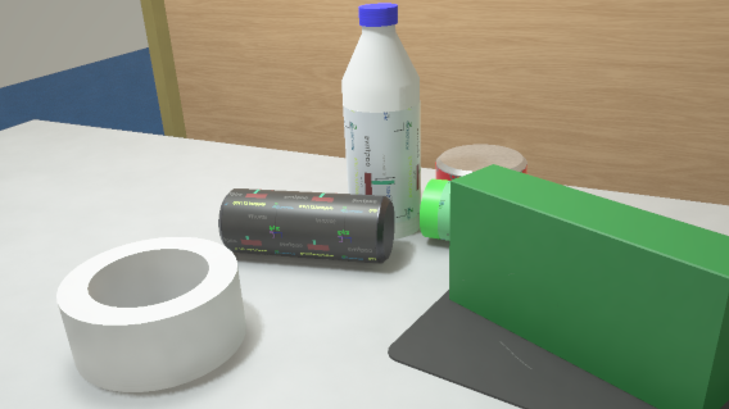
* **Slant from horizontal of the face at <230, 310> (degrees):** 90
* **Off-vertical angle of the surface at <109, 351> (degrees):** 0
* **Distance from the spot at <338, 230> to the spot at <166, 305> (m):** 0.153
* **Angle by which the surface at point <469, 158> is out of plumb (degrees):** 90
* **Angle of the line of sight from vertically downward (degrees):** 66
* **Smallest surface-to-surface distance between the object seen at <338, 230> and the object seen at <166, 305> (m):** 0.048
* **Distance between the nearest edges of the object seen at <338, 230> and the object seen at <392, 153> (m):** 0.007
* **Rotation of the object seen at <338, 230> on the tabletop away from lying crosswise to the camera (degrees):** 13
